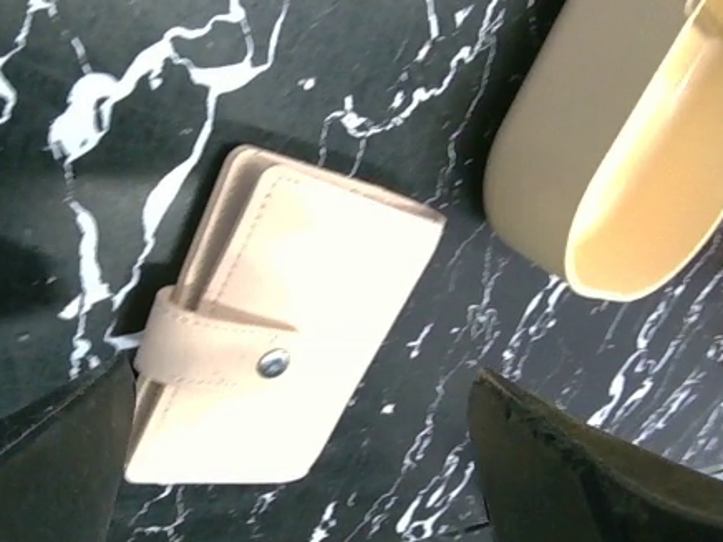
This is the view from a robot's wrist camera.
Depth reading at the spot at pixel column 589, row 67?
0.191 meters
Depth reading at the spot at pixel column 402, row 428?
0.287 meters
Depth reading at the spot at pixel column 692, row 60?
0.258 meters
